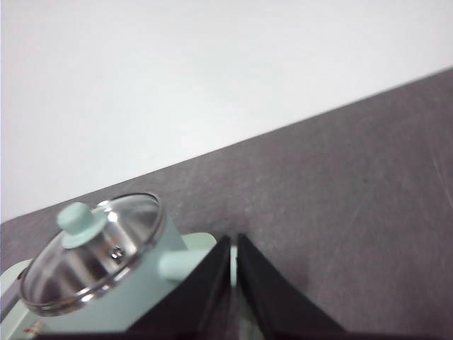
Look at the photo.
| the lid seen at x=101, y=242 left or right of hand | left |
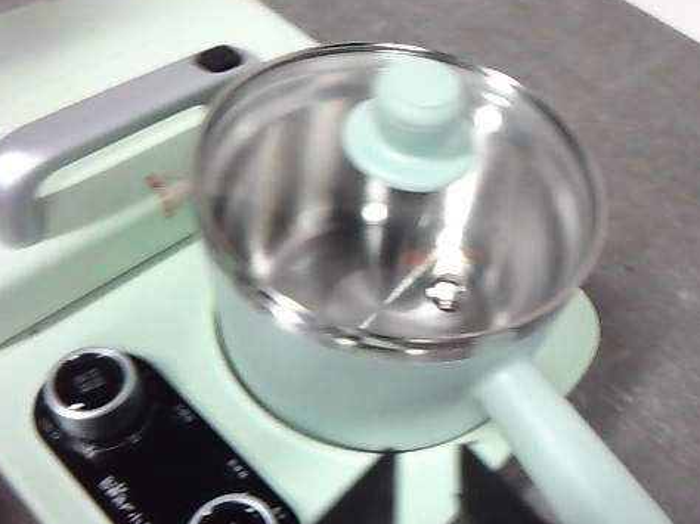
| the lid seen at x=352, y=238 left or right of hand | left |
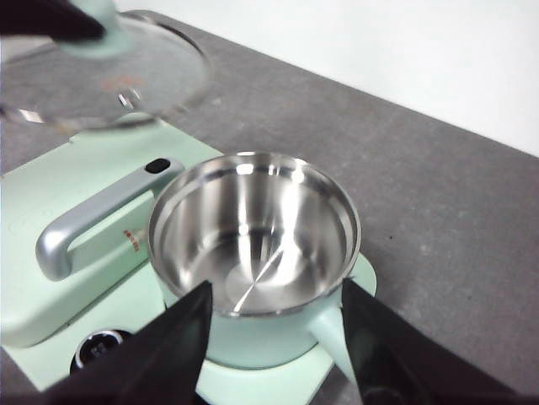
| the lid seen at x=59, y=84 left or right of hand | left |
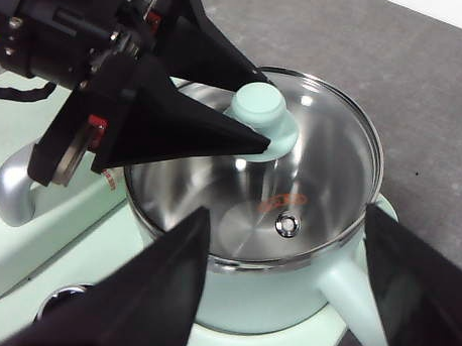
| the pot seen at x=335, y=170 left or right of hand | right |
